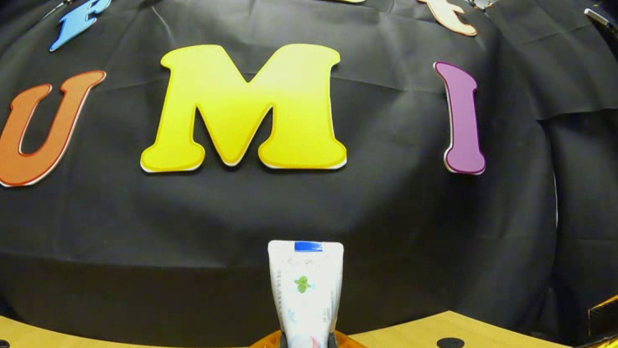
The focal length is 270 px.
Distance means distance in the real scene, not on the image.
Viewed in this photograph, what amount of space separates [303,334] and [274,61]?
0.491 metres

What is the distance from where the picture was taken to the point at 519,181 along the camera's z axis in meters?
0.572

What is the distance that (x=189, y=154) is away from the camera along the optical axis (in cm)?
39.1

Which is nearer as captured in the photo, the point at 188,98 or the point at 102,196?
the point at 102,196

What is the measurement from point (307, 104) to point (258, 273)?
0.320 meters

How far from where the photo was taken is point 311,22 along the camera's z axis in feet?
1.707

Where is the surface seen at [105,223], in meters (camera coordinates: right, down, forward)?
(-0.309, 0.066, 0.308)

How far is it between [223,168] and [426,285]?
424 millimetres

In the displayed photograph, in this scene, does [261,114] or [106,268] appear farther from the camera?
[261,114]

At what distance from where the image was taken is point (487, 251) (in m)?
0.486

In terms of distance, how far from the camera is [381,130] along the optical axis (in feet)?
1.523

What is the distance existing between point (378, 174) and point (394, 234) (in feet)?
0.387

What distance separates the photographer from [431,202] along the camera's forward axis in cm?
45.2

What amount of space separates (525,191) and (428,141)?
1.345 feet

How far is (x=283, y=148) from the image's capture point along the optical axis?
0.415 m

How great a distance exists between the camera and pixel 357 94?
0.478 m

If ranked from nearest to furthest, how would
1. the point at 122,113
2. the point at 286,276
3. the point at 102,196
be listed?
the point at 286,276 → the point at 102,196 → the point at 122,113

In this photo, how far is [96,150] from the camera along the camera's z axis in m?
0.349

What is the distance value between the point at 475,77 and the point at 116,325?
984 millimetres

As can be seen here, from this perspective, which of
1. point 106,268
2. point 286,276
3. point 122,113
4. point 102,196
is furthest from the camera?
point 122,113

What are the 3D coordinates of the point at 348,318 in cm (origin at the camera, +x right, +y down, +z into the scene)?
(6.3, 25.5, 35.6)

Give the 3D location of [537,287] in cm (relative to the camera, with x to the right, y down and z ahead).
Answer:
(75.8, 36.8, 55.0)
